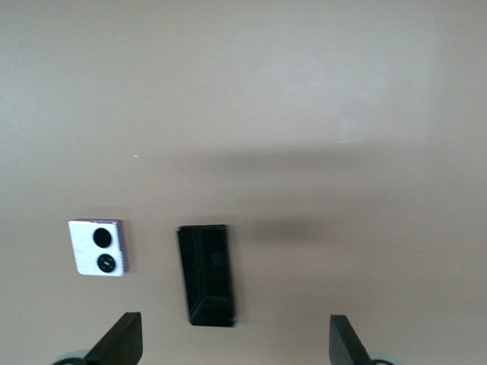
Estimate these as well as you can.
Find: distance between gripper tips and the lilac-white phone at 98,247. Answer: 37 cm
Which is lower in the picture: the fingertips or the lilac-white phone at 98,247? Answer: the fingertips
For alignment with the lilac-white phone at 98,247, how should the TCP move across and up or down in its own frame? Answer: left by 22 cm, down by 3 cm
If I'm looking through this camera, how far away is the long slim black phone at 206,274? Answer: 46 cm
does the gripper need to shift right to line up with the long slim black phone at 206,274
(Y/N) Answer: N
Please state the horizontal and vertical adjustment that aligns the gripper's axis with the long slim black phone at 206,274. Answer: left by 6 cm, down by 7 cm
